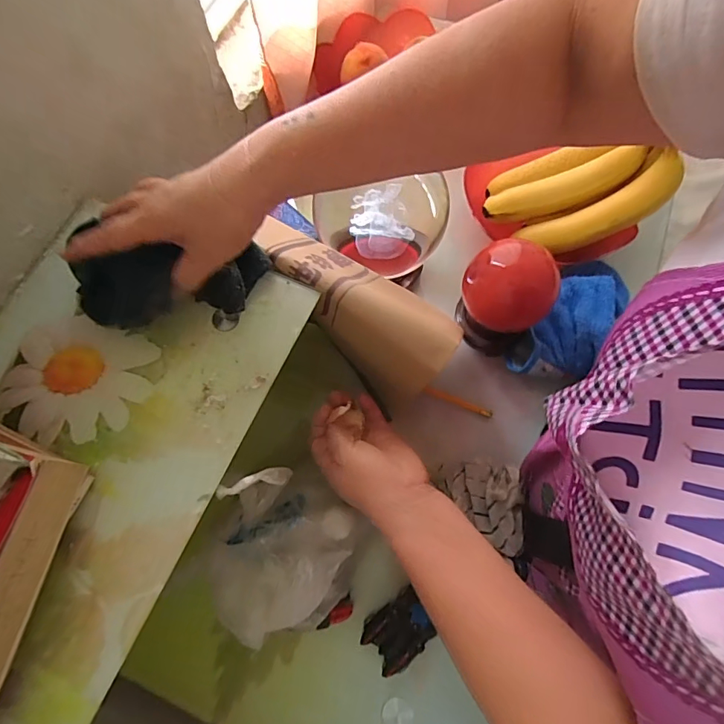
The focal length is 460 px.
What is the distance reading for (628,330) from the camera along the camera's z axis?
24.9cm

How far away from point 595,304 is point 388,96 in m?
0.36

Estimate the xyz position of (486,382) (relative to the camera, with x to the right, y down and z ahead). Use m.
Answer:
(0.150, 0.025, 0.557)

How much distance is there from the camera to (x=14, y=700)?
297 millimetres

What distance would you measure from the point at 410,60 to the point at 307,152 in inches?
3.04

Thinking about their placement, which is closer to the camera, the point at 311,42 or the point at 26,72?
the point at 26,72

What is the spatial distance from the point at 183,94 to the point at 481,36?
1.193 ft

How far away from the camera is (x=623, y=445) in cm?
23.4

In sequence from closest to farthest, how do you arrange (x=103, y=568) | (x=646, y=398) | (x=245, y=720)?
1. (x=646, y=398)
2. (x=103, y=568)
3. (x=245, y=720)

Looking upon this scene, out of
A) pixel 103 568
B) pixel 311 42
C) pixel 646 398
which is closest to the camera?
pixel 646 398

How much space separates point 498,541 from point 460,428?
13.7 centimetres

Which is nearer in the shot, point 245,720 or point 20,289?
point 20,289

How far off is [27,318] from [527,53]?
16.19 inches

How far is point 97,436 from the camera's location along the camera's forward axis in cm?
35.0

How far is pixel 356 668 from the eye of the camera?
0.47 m

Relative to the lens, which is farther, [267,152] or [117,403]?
[117,403]

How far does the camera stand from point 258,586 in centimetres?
35.4

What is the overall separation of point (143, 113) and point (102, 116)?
0.05 metres

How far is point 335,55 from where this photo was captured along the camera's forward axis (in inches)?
27.37

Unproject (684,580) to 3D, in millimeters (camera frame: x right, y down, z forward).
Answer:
(129, 88, 186)

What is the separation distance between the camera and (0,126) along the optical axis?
0.34 metres

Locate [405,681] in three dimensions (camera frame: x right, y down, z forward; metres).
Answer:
(0.045, 0.329, 0.473)

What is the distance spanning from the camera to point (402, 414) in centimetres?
53.9
